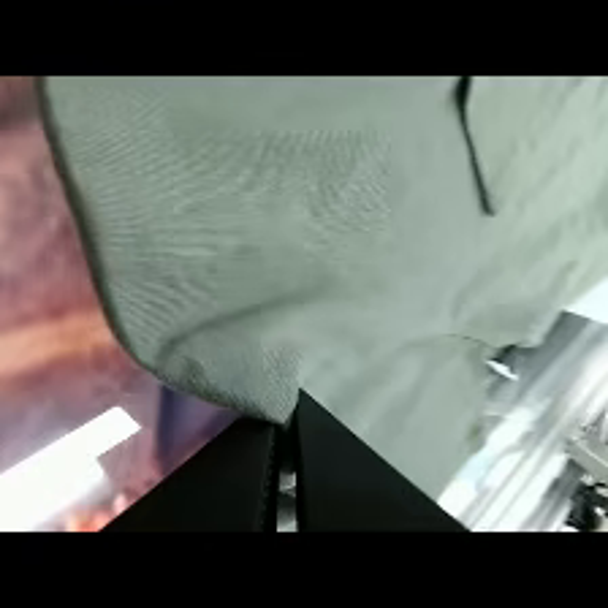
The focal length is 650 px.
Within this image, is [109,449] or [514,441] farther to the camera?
[514,441]

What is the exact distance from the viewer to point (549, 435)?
21.70 inches

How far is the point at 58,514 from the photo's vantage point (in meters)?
0.17

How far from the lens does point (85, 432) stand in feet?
0.56

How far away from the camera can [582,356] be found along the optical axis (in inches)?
21.66

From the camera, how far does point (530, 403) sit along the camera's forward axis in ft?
1.58

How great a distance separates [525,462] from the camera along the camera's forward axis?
522 millimetres

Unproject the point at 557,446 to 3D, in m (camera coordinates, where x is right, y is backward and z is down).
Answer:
(0.235, -0.558, 0.113)

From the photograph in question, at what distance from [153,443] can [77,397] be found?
0.03 meters

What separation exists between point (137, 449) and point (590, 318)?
0.45 m

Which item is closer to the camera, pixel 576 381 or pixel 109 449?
pixel 109 449

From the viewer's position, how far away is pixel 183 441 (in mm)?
198

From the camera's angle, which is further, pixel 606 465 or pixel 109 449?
pixel 606 465

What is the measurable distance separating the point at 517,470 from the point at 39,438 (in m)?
0.43

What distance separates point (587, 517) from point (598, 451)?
0.642 feet

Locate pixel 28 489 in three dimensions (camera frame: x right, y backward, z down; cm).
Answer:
(-6.4, -16.4, 4.4)

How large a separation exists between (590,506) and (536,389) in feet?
0.97

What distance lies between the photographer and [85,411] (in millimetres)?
169

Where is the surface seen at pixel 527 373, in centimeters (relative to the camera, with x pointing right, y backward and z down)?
(17.1, -45.5, 4.1)

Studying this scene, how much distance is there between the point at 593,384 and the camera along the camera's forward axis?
610mm

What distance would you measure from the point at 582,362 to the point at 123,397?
0.48 metres
